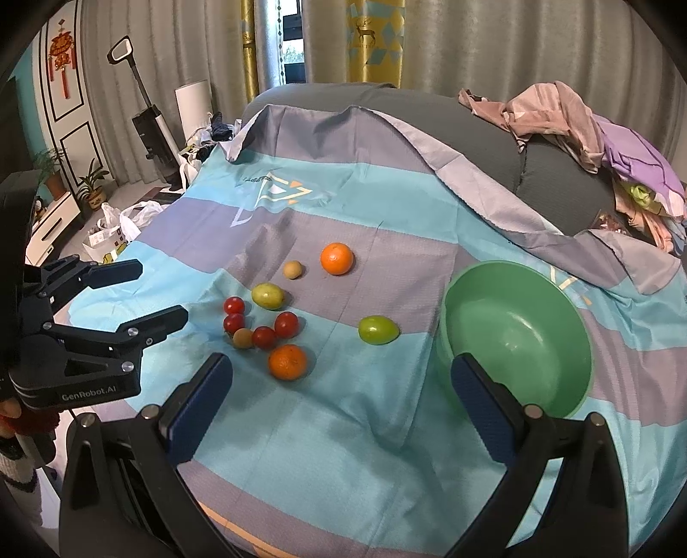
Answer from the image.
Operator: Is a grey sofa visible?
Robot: yes
